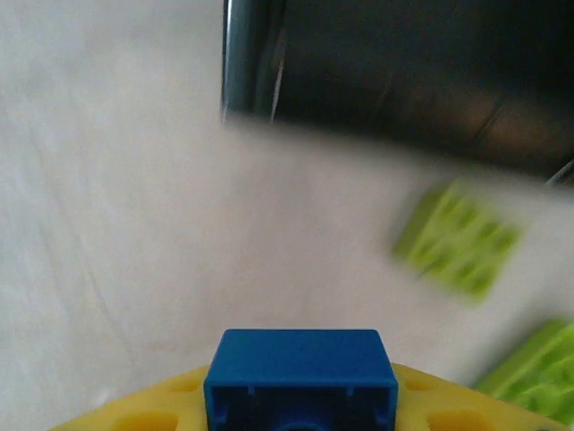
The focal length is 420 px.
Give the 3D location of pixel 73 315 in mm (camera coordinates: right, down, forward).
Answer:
(-79, 37, 156)

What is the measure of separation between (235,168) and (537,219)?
11.8 centimetres

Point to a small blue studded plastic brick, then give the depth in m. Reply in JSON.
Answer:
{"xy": [302, 394], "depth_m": 0.068}

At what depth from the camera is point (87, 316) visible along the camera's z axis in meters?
0.156

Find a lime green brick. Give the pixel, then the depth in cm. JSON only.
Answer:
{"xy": [457, 239], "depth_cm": 14.0}

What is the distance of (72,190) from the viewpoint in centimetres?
15.4

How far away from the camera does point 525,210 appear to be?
161 mm

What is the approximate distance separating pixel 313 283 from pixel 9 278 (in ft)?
0.366

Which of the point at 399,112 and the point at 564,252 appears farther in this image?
the point at 564,252

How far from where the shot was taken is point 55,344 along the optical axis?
15.6cm

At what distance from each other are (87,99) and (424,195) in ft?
0.417

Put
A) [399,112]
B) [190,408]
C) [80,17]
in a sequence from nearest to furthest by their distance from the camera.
[190,408] < [399,112] < [80,17]

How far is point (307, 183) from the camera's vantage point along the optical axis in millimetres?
157

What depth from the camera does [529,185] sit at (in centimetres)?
16.0

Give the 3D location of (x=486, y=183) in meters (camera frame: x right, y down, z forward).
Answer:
(0.076, -0.012, 0.159)

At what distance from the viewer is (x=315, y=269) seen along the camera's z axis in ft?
0.521

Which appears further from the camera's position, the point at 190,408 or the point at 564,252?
the point at 564,252

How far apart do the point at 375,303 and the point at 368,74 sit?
0.086 m

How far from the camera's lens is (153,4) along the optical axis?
5.96 inches
